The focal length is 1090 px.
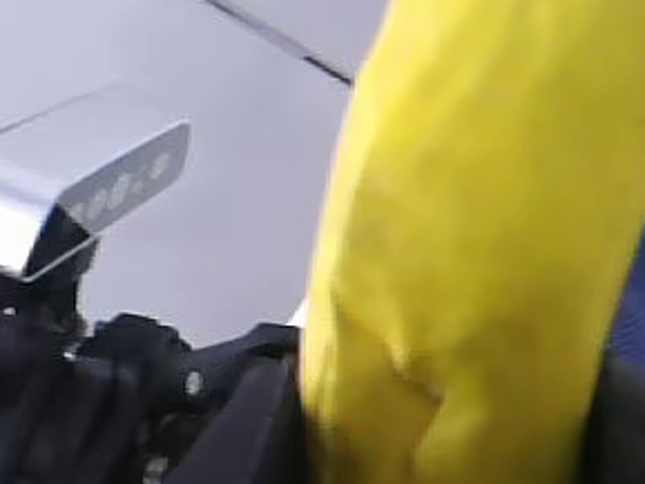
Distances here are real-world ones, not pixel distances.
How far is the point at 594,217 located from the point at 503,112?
0.012 metres

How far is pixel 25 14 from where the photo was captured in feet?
3.333

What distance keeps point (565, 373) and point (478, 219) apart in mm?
17

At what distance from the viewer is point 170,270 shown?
113.7 cm

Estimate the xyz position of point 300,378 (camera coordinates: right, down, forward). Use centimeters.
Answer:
(-0.2, 1.3, 11.0)

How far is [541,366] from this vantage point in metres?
0.097

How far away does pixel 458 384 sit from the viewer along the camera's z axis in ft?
0.317

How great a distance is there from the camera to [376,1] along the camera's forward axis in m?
1.149

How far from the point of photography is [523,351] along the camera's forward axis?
9.6cm

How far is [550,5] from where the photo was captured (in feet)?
0.292

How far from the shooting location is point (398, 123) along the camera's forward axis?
95mm

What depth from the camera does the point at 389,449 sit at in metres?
0.100

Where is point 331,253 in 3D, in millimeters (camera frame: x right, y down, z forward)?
(1, 1, 101)

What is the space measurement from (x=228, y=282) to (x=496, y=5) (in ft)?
3.550

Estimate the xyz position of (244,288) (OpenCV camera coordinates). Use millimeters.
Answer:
(-81, 49, 1174)

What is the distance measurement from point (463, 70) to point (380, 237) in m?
0.016

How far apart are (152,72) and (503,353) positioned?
100.7 centimetres

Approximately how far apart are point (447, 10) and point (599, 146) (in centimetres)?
1.8
